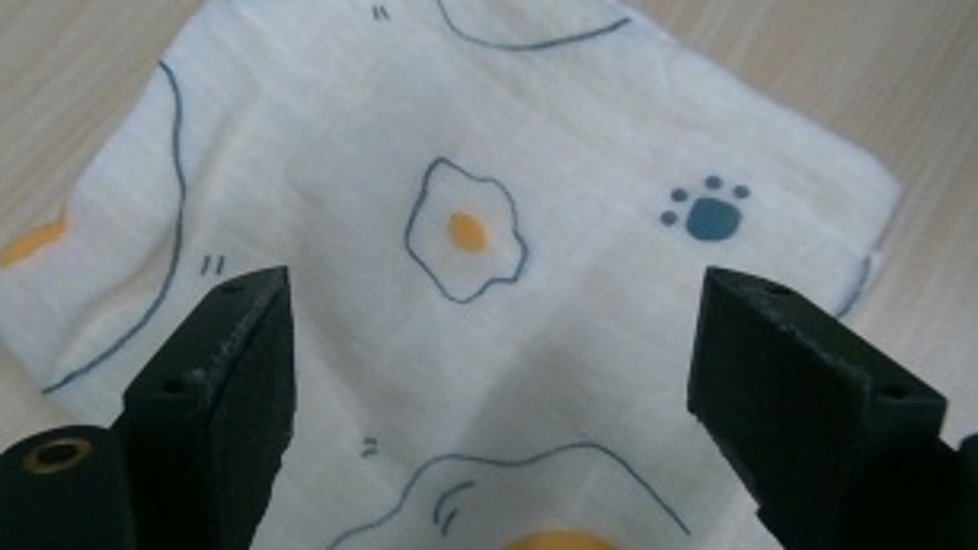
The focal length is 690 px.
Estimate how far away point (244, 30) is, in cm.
16.1
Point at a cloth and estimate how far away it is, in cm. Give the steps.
Pixel: (423, 126)
Endpoints: (129, 112), (727, 501)
Size in pixels = sqrt((727 - 129)^2 + (501 - 112)^2) = 713 px
True size: about 15.3 cm
Depth = focal length * true size / size in pixels = 690 * 15.3 / 713 = 14.8 cm
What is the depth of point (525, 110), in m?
0.16
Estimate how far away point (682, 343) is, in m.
0.14
